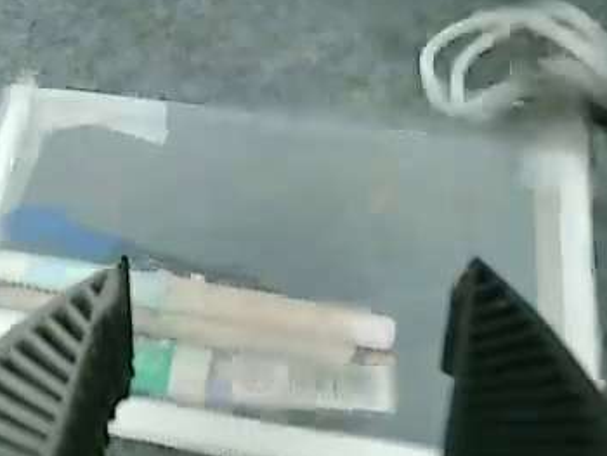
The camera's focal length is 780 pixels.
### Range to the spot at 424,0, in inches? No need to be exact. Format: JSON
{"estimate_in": 12}

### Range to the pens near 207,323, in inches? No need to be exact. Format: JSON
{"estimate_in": 10}

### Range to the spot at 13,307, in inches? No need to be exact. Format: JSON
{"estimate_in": 10}

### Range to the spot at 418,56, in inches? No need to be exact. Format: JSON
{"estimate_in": 12}

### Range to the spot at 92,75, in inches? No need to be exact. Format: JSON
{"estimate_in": 12}

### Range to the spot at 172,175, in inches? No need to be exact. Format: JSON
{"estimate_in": 11}

